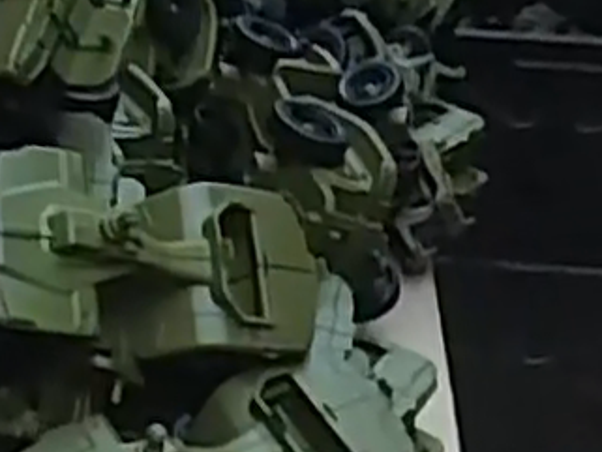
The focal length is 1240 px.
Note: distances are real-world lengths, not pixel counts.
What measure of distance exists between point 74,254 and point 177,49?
31.6cm

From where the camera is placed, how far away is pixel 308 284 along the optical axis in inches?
22.89

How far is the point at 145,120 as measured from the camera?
2.179 ft

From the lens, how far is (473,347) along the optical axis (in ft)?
5.141

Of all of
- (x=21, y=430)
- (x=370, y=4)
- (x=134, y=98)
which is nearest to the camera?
(x=21, y=430)

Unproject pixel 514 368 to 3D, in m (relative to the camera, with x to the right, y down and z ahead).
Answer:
(0.267, 0.178, 1.588)

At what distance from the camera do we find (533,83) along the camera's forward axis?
1.363 metres

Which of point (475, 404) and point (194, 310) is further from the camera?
point (475, 404)

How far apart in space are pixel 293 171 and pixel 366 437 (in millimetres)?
162

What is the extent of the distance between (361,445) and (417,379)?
0.501ft

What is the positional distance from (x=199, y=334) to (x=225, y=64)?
0.256 meters

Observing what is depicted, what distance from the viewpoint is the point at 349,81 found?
790 mm

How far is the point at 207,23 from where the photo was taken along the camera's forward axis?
31.17 inches

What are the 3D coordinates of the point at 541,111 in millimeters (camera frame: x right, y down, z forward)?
(266, -127, 1390)

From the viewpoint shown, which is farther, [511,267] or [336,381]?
[511,267]

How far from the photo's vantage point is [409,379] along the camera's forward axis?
688 mm

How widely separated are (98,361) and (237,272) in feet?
0.260

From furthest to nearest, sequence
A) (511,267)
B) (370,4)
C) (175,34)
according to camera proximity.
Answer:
(511,267) → (370,4) → (175,34)

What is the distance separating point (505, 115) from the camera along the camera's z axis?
1.387 meters

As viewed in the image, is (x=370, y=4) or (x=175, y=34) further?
(x=370, y=4)

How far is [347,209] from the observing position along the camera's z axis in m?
0.645

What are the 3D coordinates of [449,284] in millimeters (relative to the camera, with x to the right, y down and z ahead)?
(177, 69, 1507)

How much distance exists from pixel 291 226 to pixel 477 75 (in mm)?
779
